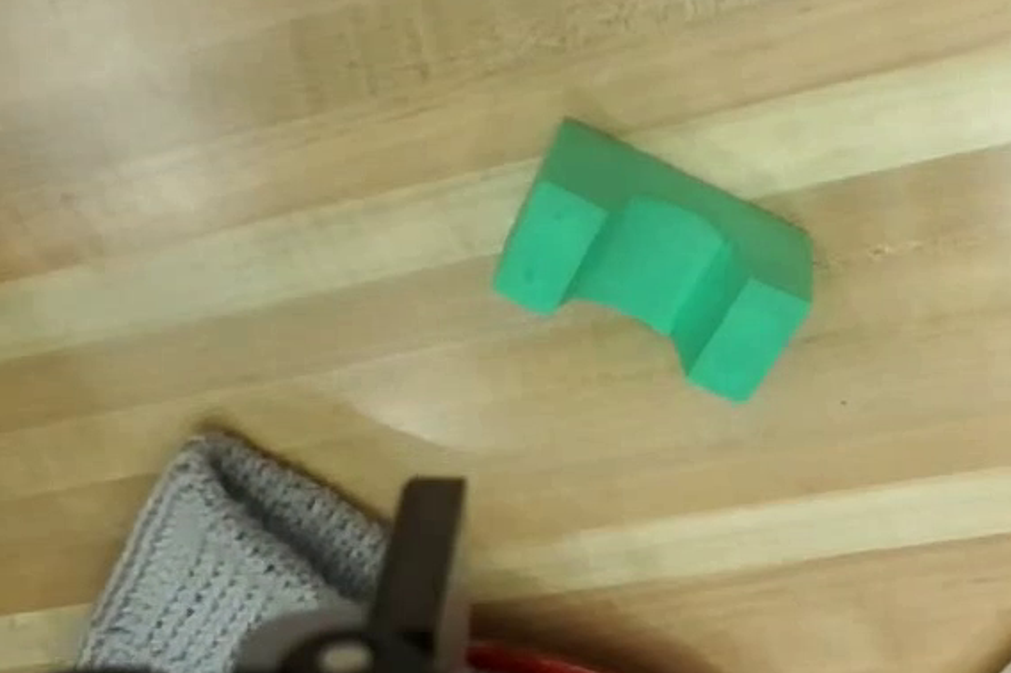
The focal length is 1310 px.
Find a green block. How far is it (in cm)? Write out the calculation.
Location: (632, 241)
Edges: (525, 201), (795, 330)
Apparent size = sqrt((795 - 525)^2 + (330 - 201)^2) = 299 px
Actual size ≈ 7.6 cm
Distance from the camera = focal length * actual size / apparent size = 1310 * 7.6 / 299 = 33.3 cm
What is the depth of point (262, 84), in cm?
35.2
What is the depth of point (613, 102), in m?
0.343
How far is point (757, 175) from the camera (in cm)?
34.9
